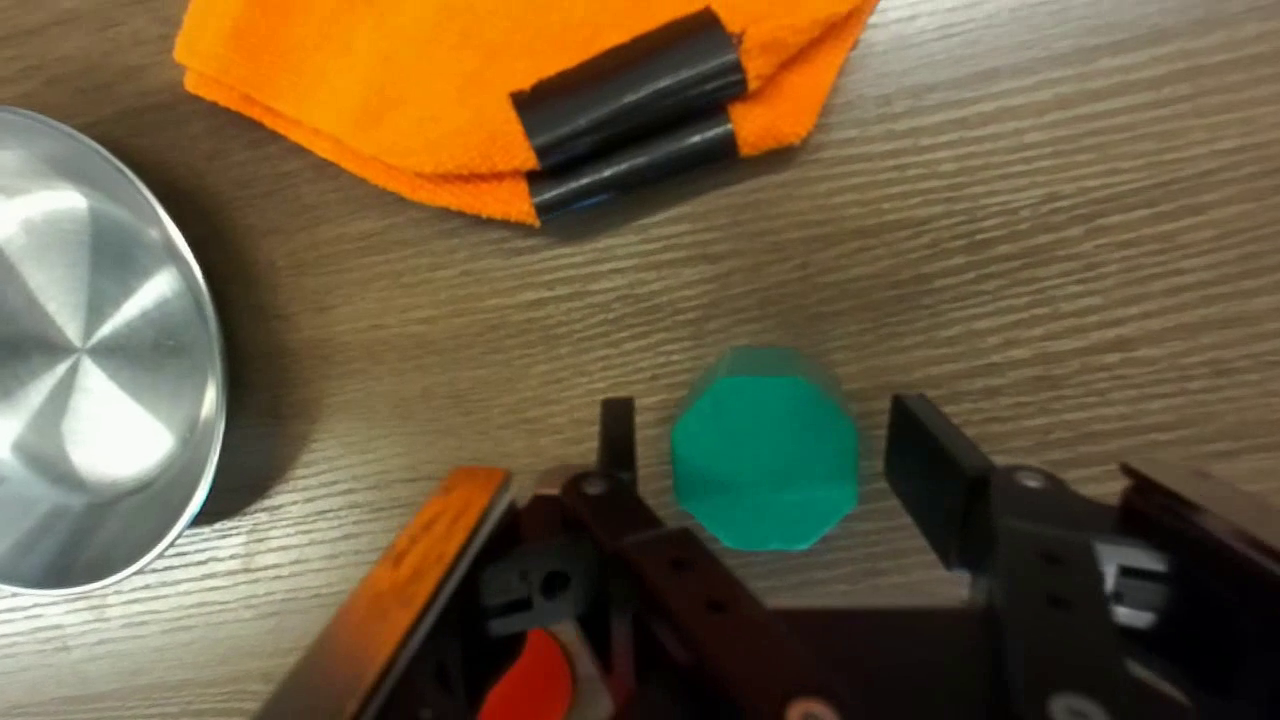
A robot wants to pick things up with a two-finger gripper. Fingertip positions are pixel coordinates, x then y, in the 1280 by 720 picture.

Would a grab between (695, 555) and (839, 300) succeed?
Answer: Yes

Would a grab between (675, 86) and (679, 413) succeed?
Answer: No

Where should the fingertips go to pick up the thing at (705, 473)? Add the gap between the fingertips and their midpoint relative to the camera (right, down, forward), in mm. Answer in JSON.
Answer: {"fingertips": [[642, 425], [892, 443]], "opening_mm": 65, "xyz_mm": [32, 19, 192]}

